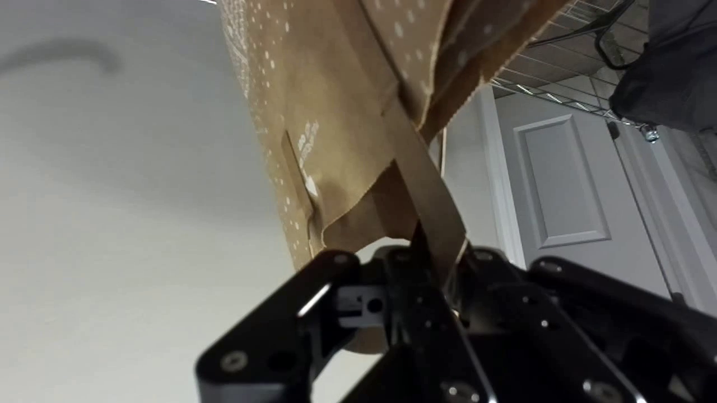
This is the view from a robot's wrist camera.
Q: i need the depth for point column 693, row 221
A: The camera is 1289mm from point column 693, row 221.
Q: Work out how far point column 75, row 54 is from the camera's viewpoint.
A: The camera is 590mm from point column 75, row 54.
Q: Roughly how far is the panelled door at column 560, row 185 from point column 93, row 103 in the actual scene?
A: Straight line: 1601mm.
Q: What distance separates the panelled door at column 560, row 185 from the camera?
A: It's roughly 1655mm from the lens.
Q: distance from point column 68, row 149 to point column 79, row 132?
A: Roughly 28mm in a straight line.
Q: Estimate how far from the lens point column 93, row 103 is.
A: Close to 570mm.
